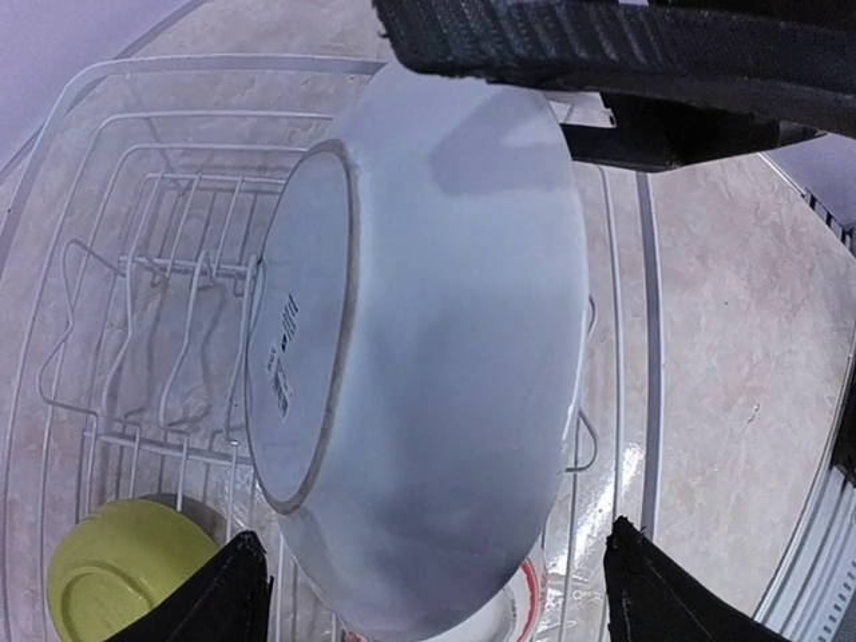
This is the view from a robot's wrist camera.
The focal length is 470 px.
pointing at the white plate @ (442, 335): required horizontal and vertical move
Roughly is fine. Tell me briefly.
That's 0 cm right and 5 cm up.
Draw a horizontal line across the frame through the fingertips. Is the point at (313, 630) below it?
Yes.
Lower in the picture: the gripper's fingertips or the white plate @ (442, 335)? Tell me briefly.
The gripper's fingertips are lower in the picture.
